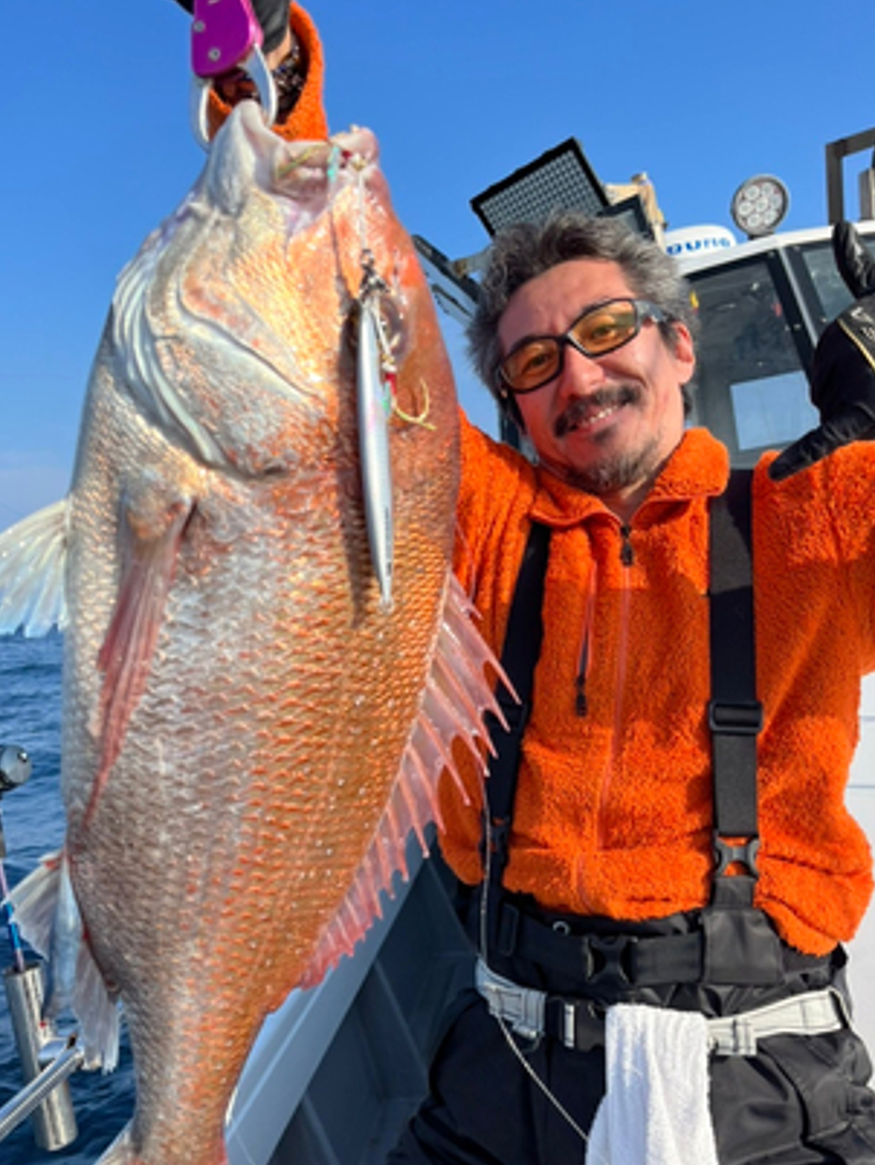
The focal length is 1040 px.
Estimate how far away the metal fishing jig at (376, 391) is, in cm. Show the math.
Edge pixels: (359, 177), (387, 603)
True span ≈ 20.0 cm
Span in the image = √((387 - 359)² + (603 - 177)²) = 427 px
Depth = focal length · true span / span in the image = 1040 · 20.0 / 427 = 48.7 cm
